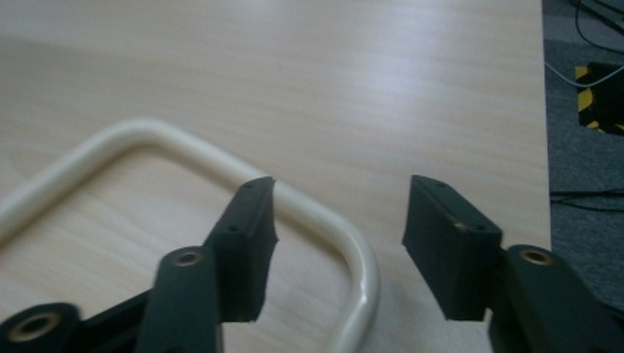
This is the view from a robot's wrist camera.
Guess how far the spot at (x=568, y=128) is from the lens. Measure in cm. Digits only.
103.6
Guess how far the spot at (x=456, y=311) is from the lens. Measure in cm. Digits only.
7.4
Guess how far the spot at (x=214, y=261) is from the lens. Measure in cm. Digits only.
6.6
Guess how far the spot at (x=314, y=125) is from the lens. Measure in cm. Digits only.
17.8
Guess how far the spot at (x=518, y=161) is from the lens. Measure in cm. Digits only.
15.3
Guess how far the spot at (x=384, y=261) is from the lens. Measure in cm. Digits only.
13.0
